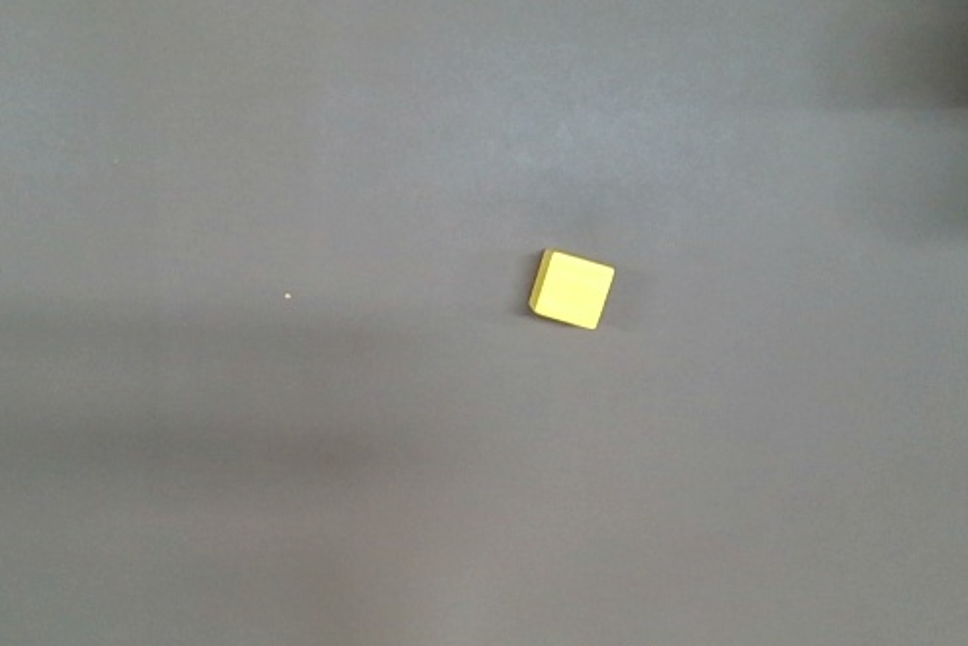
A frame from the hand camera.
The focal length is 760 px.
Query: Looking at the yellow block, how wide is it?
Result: about 0.055 metres
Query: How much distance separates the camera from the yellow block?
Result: about 0.578 metres
